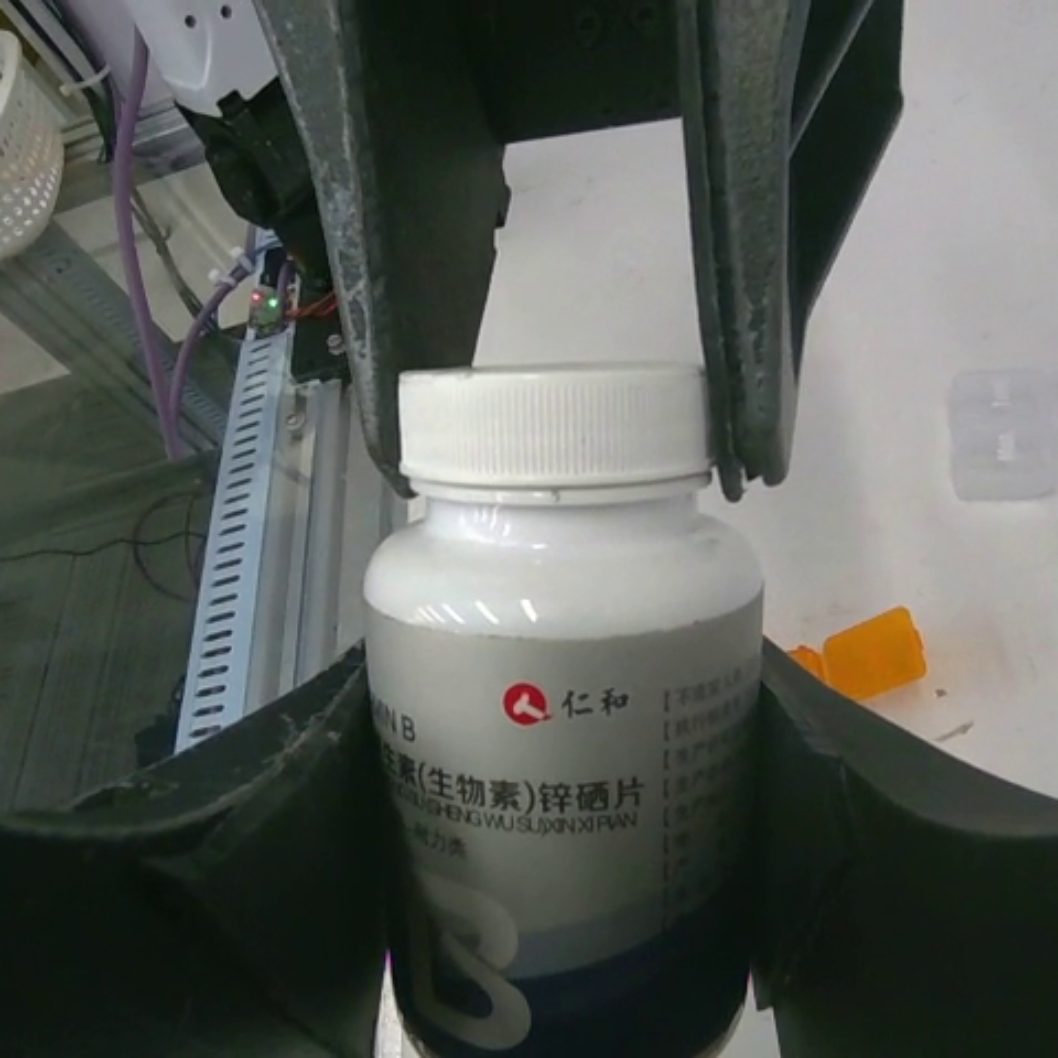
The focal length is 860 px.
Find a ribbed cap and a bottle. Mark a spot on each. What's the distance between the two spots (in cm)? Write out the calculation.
Ribbed cap: at (611, 424), depth: about 9.1 cm
Bottle: at (563, 629), depth: about 8.8 cm
Gap across the image: about 2.2 cm
Depth gap = 9.1 - 8.8 = 0.3 cm
Distance = sqrt(gap across the image^2 + depth gap^2) = sqrt(2.2^2 + 0.3^2) = 2.2 cm
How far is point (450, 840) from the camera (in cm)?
9.4
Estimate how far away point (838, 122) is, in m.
0.13
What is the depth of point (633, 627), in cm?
9.0
